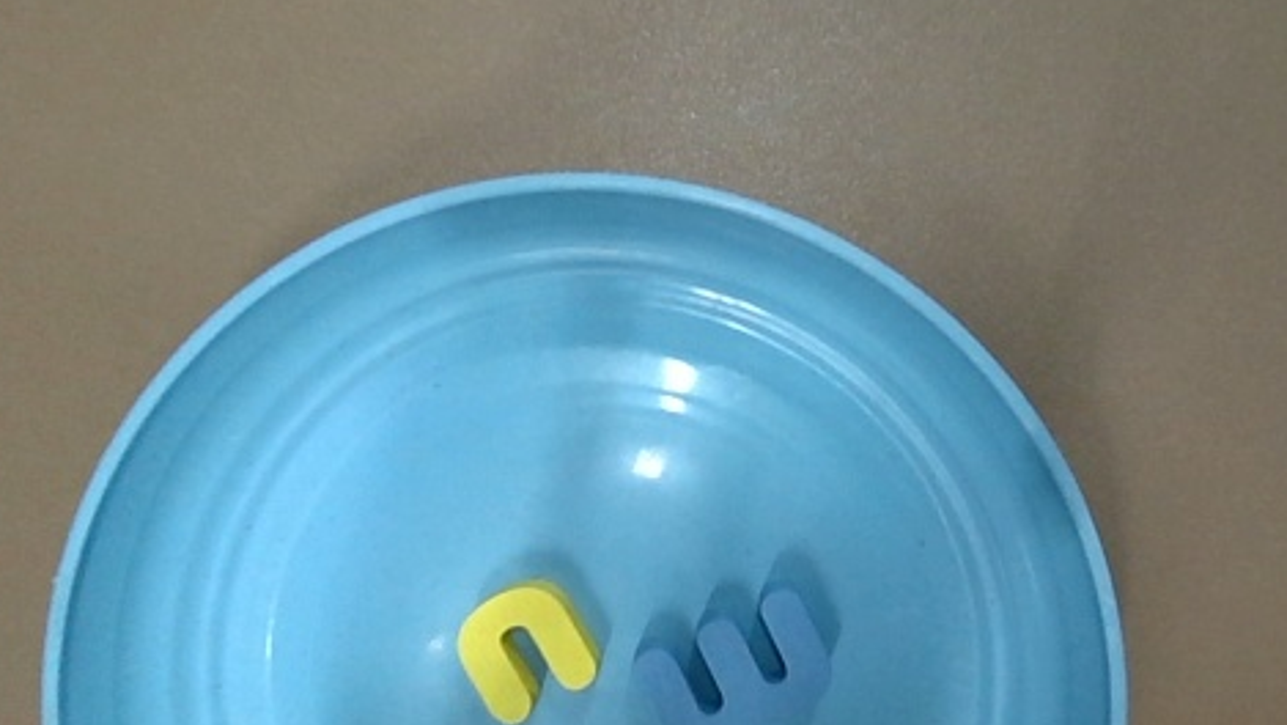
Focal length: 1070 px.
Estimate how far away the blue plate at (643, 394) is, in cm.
19.3
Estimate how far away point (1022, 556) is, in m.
0.202
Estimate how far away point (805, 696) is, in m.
0.207
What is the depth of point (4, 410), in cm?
21.3
